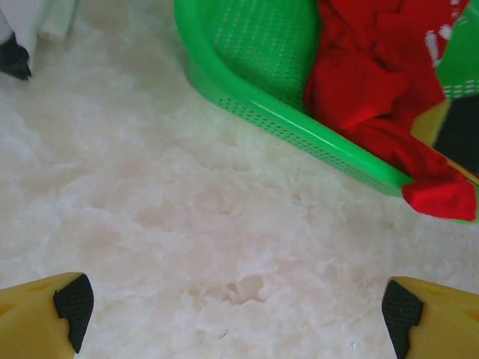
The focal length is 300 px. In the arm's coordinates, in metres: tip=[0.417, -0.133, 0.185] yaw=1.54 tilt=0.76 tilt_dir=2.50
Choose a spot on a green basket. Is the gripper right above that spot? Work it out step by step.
Green basket: pixel (251, 48)
Where the gripper would land: (137, 248)
Gap right in the picture ≈ 0.103 m
Gap up in the picture ≈ 0.202 m
Picture right, in the arm's axes = (cos(yaw), sin(yaw)) = (cos(1.54), sin(1.54)) = (0.031, 1.000)
Picture up, in the arm's axes = (-sin(yaw), cos(yaw)) = (-1.000, 0.031)
Move = gap right * picture right + gap up * picture up = 0.103 * (0.031, 1.000) + 0.202 * (-1.000, 0.031) = (-0.199, 0.109) m
Target = tip + move = (0.417, -0.133) + (-0.199, 0.109) = (0.218, -0.024) m
Length of the move = sqrt((-0.199)^2 + 0.109^2) = 0.227 m
Lined up (within 0.02 m)? 0.227 >= 0.02, so no
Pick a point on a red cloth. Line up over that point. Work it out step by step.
Red cloth: pixel (373, 81)
Where the gripper would land: (137, 248)
Gap right in the picture ≈ 0.185 m
Gap up in the picture ≈ 0.152 m
Picture right, in the arm's axes = (cos(yaw), sin(yaw)) = (cos(1.54), sin(1.54)) = (0.031, 1.000)
Picture up, in the arm's axes = (-sin(yaw), cos(yaw)) = (-1.000, 0.031)
Move = gap right * picture right + gap up * picture up = 0.185 * (0.031, 1.000) + 0.152 * (-1.000, 0.031) = (-0.146, 0.190) m
Target = tip + move = (0.417, -0.133) + (-0.146, 0.190) = (0.271, 0.057) m
Length of the move = sqrt((-0.146)^2 + 0.190^2) = 0.240 m
Lined up before moving (within 0.02 m)? 0.240 >= 0.02, so no
